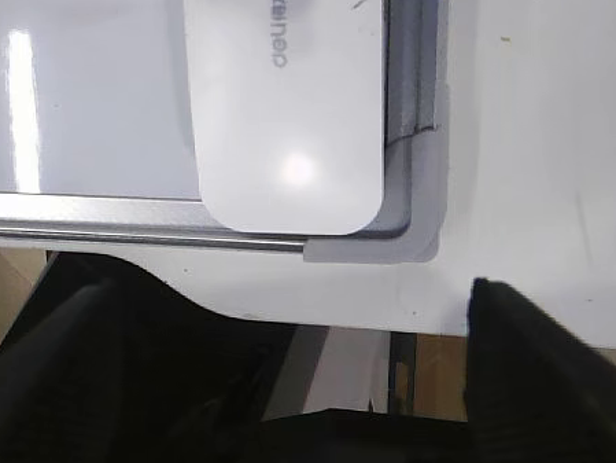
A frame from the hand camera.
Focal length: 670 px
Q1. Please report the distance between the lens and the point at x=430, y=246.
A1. Measured from the camera, the point at x=430, y=246 is 23.8cm away.

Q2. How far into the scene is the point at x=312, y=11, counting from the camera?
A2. From where the picture was taken, the point at x=312, y=11 is about 19.6cm away.

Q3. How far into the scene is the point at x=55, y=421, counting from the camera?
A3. Measured from the camera, the point at x=55, y=421 is 9.0cm away.

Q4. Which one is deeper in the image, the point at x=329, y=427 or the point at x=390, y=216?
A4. Of the point at x=390, y=216 and the point at x=329, y=427, the one with the larger depth is the point at x=329, y=427.

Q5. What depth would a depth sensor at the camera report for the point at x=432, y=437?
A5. Looking through the camera, the point at x=432, y=437 is about 28.9cm away.

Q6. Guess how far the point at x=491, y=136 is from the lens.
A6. In this image, the depth of the point at x=491, y=136 is roughly 24.0cm.

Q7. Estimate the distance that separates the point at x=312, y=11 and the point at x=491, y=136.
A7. The distance from the point at x=312, y=11 to the point at x=491, y=136 is 8.4cm.

